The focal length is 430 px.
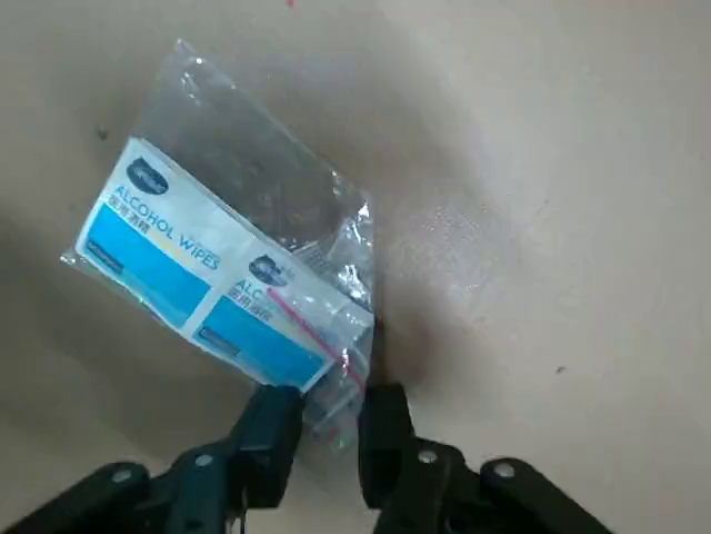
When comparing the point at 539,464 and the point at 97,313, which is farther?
the point at 539,464

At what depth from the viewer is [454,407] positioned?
0.553 ft

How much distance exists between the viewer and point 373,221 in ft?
0.492

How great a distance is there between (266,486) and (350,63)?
0.127 metres

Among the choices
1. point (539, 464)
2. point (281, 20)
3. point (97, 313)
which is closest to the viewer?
point (281, 20)

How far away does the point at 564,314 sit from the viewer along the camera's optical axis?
0.160 meters

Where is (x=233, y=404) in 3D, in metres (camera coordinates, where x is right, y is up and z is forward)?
(-0.048, -0.051, 0.165)

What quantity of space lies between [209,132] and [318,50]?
0.044 metres

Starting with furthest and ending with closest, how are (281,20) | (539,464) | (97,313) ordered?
(539,464) → (97,313) → (281,20)

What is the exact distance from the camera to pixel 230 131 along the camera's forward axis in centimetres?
14.2

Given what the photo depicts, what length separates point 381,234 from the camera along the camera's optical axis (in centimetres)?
15.1

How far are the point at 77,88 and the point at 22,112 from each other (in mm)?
20

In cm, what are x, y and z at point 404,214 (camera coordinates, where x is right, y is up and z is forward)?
(1.6, 2.0, 15.0)

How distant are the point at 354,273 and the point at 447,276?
33 mm

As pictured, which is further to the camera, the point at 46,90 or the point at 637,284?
the point at 637,284

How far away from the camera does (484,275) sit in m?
0.156

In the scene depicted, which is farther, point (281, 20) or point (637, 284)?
point (637, 284)

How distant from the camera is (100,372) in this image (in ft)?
0.529

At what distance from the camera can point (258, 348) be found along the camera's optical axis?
0.503 ft

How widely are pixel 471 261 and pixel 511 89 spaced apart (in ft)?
0.194

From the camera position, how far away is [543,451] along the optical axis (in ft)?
0.572

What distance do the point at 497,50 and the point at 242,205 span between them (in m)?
0.098

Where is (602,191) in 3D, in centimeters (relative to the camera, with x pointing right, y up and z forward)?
(8.5, 2.8, 15.0)
